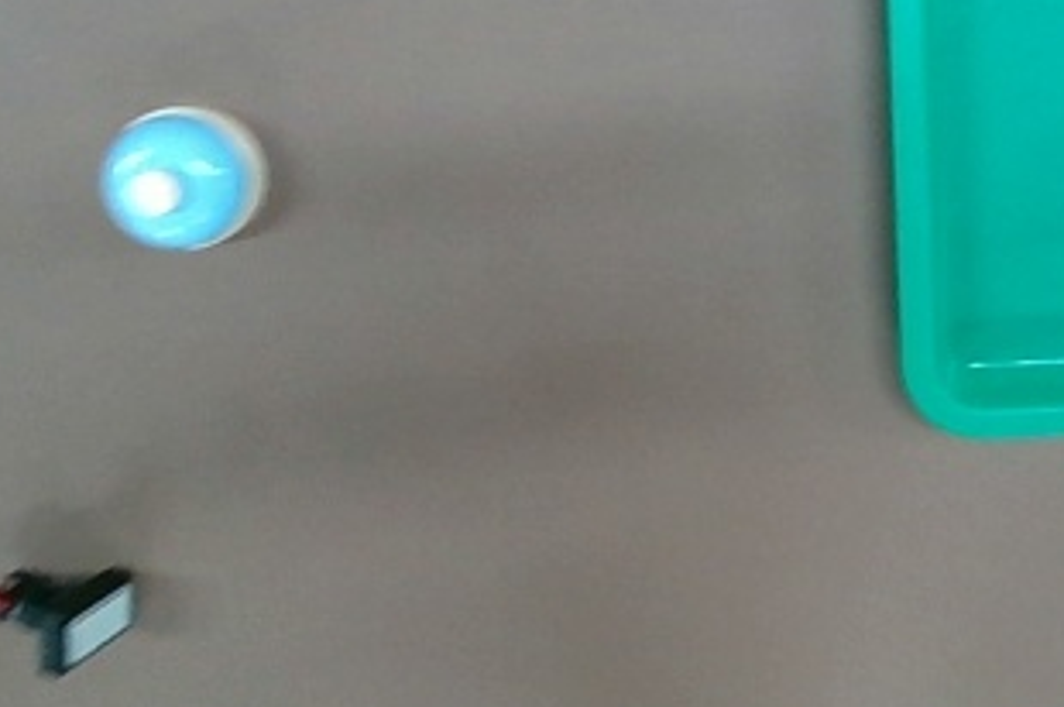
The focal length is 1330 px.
<question>Determine the physical width of the blue disc seen at column 183, row 169. Measure in cm. Format: JSON</question>
<answer>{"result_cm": 6.4}</answer>
<question>For this image, determine the depth of the blue disc seen at column 183, row 169. Measure in cm. Format: JSON</question>
<answer>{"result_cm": 56.3}</answer>
